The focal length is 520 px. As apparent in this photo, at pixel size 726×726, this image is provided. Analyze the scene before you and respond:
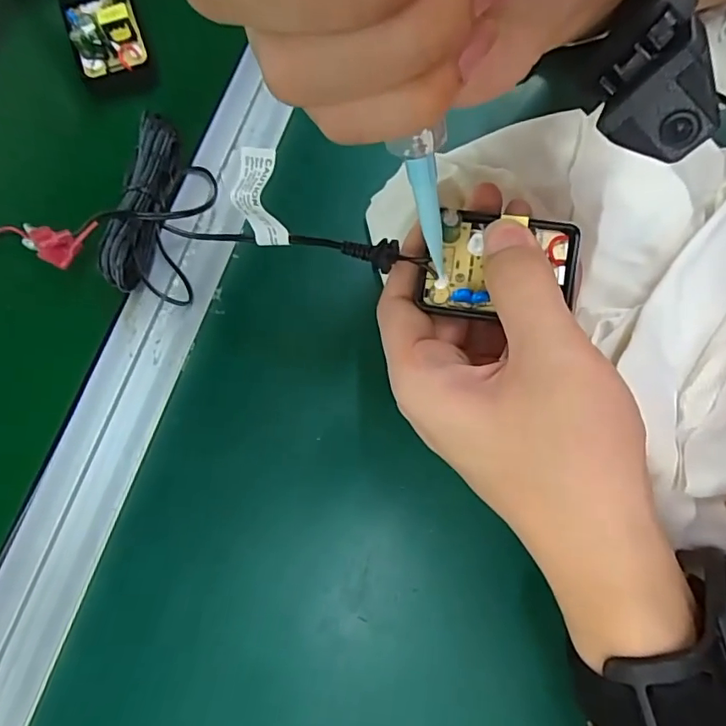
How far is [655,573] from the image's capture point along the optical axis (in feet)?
0.510

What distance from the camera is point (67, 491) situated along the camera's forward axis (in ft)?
0.818

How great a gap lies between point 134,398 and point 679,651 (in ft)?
0.785

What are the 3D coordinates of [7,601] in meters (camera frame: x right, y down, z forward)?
(-0.161, 0.108, 0.237)

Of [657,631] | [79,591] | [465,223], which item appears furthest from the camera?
[79,591]

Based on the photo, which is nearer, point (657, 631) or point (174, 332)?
point (657, 631)

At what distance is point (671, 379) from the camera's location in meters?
0.212

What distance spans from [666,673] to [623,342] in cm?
11.8

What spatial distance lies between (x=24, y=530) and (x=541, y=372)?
24.0cm

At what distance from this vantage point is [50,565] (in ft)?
0.790

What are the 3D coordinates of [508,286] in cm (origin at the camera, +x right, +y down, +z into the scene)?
(4.7, -2.5, 17.0)

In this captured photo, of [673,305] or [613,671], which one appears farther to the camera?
[673,305]

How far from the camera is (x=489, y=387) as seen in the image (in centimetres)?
17.7

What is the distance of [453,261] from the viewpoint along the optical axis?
20.8 cm

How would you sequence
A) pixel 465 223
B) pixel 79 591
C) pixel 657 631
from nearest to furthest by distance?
pixel 657 631, pixel 465 223, pixel 79 591

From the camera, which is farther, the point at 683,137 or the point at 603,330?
the point at 603,330

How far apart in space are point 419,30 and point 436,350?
0.367 feet

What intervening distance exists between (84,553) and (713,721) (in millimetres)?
247

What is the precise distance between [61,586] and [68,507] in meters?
0.035

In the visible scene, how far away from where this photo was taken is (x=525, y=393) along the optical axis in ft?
0.526

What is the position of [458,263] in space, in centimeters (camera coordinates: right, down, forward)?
(3.8, -3.9, 20.8)

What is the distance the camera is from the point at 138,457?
0.254 m

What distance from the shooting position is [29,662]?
228 mm
